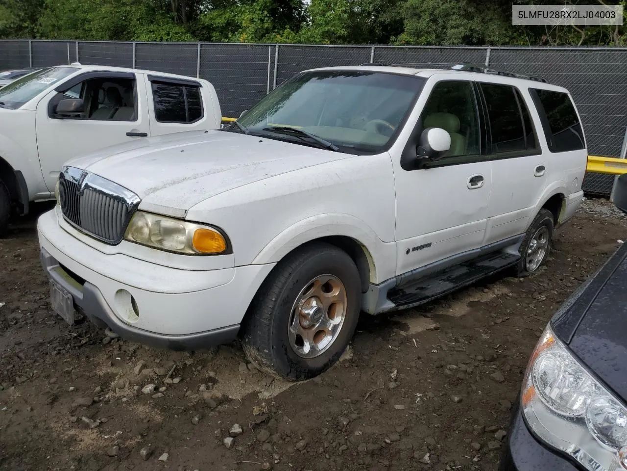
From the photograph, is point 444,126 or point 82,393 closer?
point 82,393

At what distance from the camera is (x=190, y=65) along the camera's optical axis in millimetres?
13680

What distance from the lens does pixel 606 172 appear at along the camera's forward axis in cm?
827

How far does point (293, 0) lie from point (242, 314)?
23534mm

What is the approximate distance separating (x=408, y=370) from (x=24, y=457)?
7.23ft

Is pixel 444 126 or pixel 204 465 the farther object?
pixel 444 126

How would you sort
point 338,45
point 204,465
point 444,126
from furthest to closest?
1. point 338,45
2. point 444,126
3. point 204,465

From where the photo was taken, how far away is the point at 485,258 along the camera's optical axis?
4547mm

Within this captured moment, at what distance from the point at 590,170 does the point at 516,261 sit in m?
4.73

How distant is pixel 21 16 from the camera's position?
27547mm

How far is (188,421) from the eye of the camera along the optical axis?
2.74 m

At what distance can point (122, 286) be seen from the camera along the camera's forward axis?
2520 mm

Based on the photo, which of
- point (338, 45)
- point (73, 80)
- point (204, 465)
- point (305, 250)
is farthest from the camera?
point (338, 45)

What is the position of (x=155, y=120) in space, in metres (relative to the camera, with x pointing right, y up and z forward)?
(-1.95, 1.41, 6.33)

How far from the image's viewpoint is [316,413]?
9.39 feet

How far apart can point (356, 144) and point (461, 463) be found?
1.94m

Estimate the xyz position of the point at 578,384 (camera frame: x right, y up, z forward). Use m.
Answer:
(0.84, -0.47, 1.63)

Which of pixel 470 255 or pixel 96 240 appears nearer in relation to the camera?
pixel 96 240

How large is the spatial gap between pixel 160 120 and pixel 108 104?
24.3 inches

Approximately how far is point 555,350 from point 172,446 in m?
1.84

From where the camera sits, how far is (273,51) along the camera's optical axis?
12.1 metres

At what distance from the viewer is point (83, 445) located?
8.29 ft

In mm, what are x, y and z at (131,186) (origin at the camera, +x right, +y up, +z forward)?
(-951, 255, 2686)
